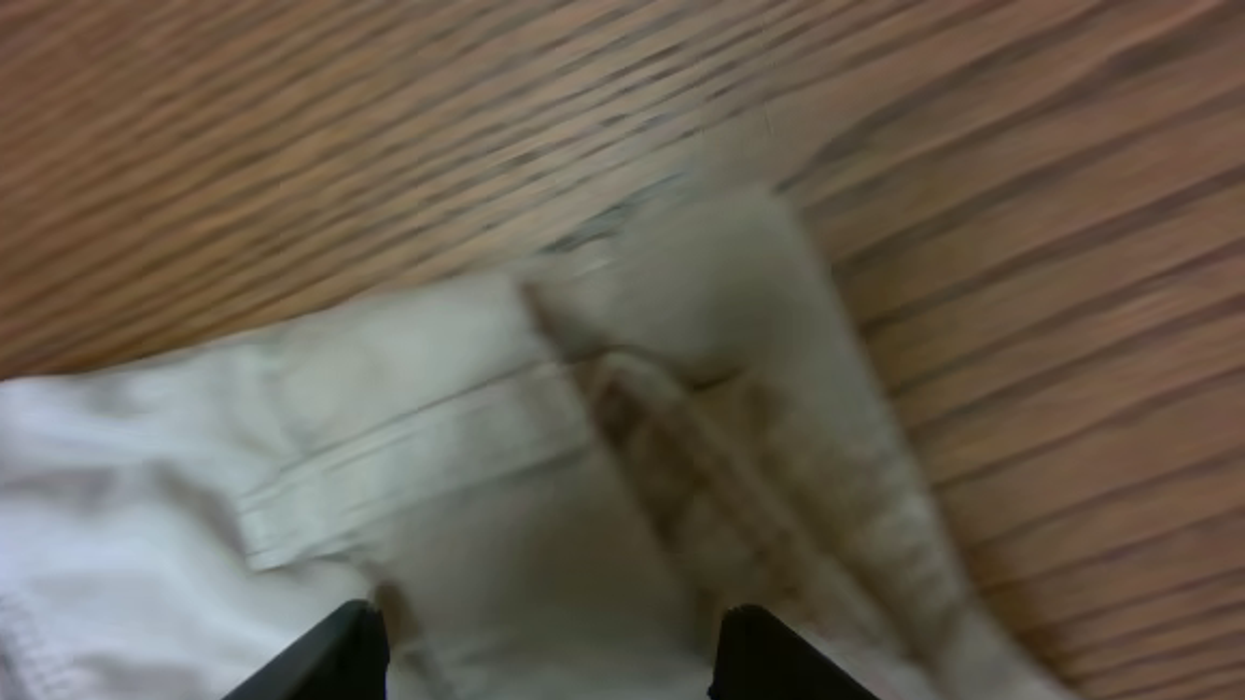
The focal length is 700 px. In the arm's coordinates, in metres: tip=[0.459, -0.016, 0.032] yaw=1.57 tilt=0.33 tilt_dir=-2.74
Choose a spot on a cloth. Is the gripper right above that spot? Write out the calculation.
Cloth: pixel (410, 451)
Going straight down, the gripper lands at: (575, 549)
Offset right in the picture ≈ -0.032 m
Offset up in the picture ≈ 0.018 m
Picture right, in the arm's axes = (cos(yaw), sin(yaw)) = (cos(1.57), sin(1.57)) = (0.001, 1.000)
Picture up, in the arm's axes = (-sin(yaw), cos(yaw)) = (-1.000, 0.001)
Move = offset right * picture right + offset up * picture up = -0.032 * (0.001, 1.000) + 0.018 * (-1.000, 0.001) = (-0.018, -0.032) m
New position = tip + move = (0.459, -0.016) + (-0.018, -0.032) = (0.441, -0.048) m
Distance to move = sqrt((-0.018)^2 + (-0.032)^2) = 0.037 m
Lined up (within 0.02 m)? 0.037 >= 0.02, so no
